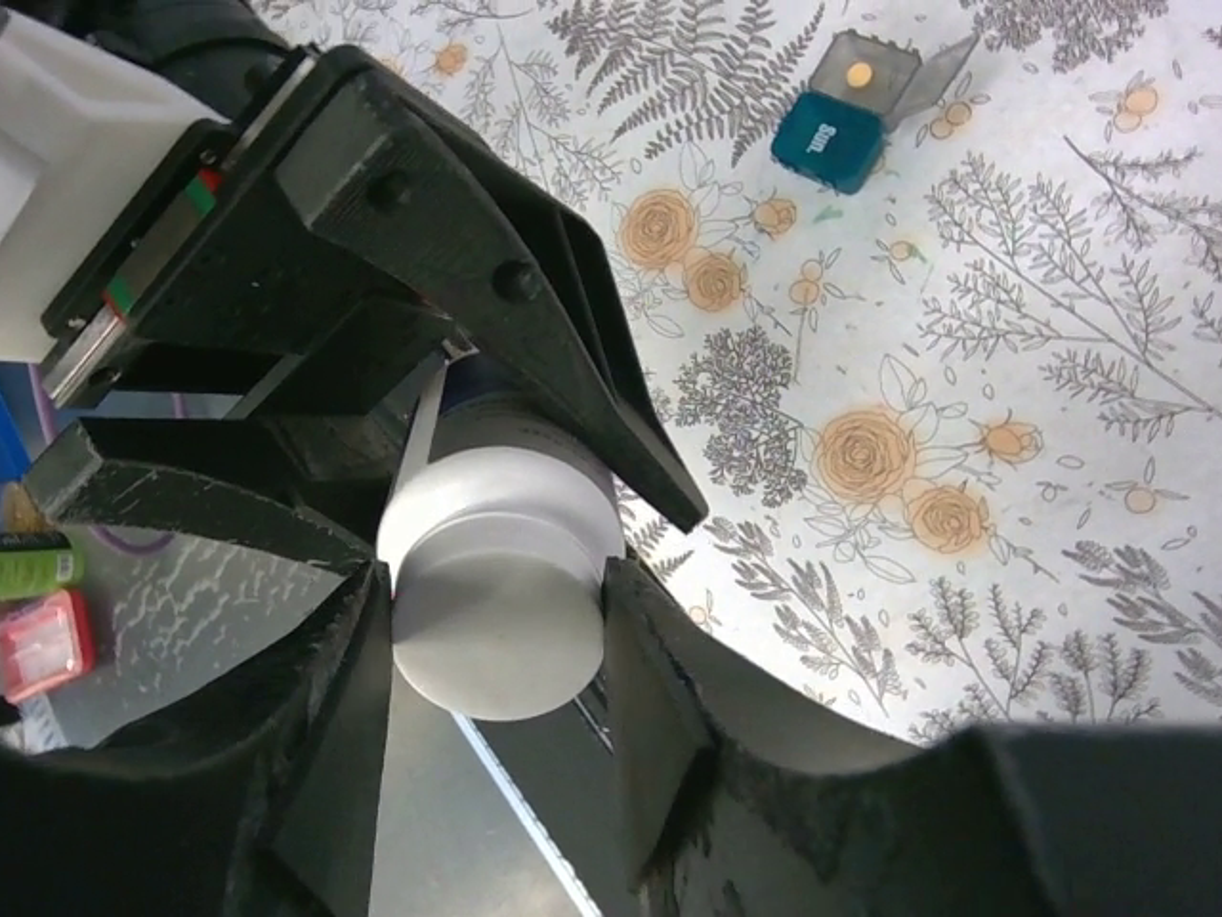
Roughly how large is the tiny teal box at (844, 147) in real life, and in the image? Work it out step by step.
Real size ≈ 4.3 cm
Edges: (783, 120), (878, 162)
Apparent size = √((878 - 783)² + (162 - 120)²) = 104 px
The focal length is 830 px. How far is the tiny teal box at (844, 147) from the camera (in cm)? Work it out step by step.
Depth = focal length × real size / apparent size = 830 × 4.3 / 104 = 34.3 cm
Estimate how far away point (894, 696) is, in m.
0.081
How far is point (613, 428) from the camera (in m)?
0.174
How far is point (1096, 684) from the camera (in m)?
0.309
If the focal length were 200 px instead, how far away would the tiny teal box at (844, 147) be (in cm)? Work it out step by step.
Depth = focal length × real size / apparent size = 200 × 4.3 / 104 = 8.3 cm
